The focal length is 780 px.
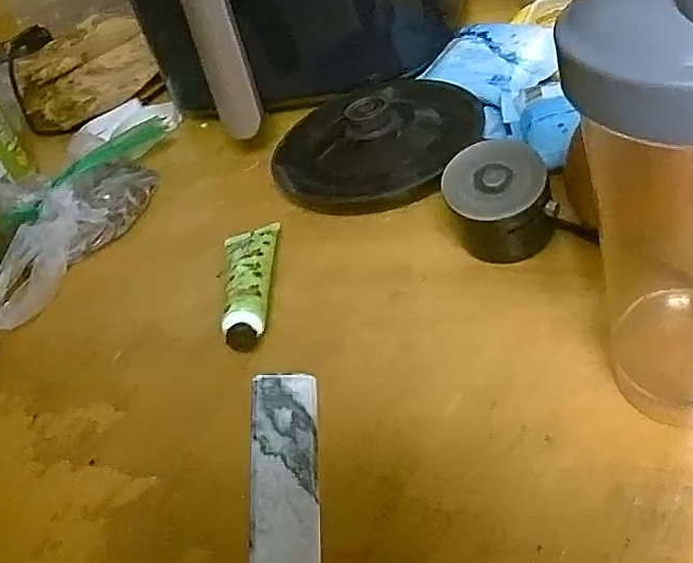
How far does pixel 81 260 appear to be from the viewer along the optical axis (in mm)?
554

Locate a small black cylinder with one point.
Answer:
[497,208]

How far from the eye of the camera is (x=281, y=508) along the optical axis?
0.12m

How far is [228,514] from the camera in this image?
325 millimetres

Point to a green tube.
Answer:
[248,282]

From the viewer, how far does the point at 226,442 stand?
360 mm

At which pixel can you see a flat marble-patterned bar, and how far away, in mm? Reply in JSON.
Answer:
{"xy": [285, 503], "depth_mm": 121}
